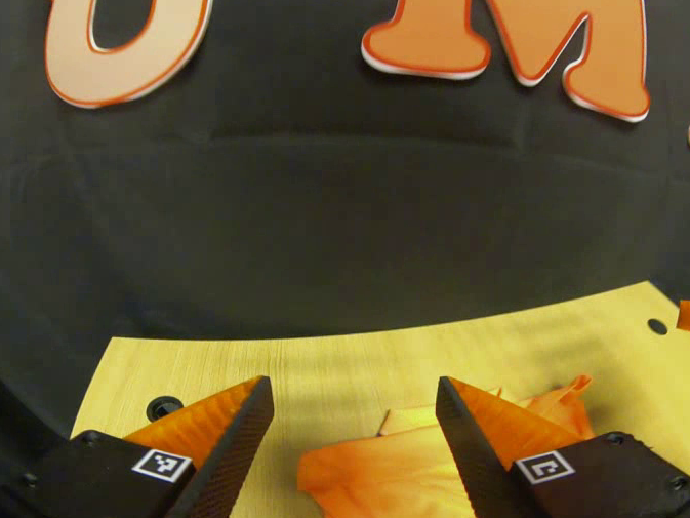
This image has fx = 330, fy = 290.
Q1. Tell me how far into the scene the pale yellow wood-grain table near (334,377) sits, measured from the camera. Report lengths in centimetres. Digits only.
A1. 42.1

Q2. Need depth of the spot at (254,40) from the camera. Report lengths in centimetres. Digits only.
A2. 22.6

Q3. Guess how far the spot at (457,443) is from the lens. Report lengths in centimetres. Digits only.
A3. 10.3

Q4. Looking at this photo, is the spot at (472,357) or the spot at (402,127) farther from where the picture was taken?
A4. spot at (472,357)

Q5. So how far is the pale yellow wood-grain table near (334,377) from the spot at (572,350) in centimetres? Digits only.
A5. 39.0

